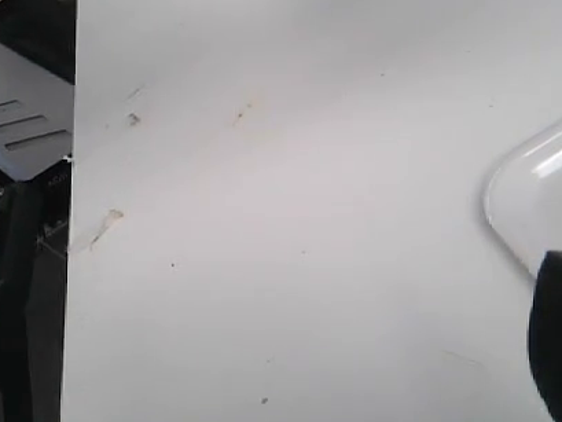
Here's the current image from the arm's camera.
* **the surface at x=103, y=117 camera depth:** 0.54 m
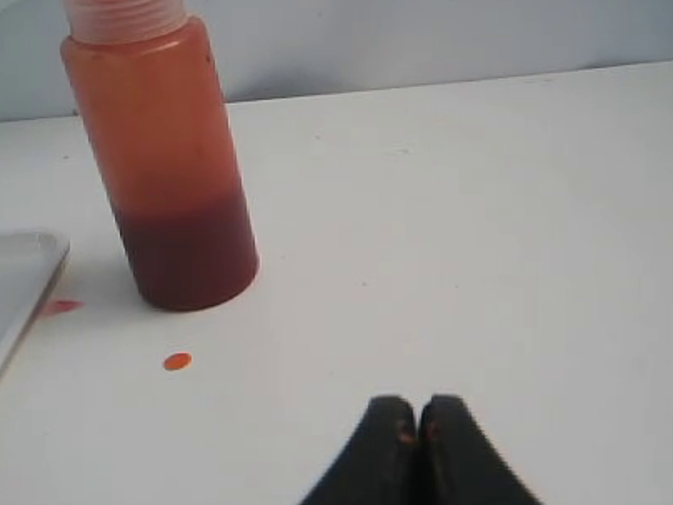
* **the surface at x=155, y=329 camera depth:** 0.45 m
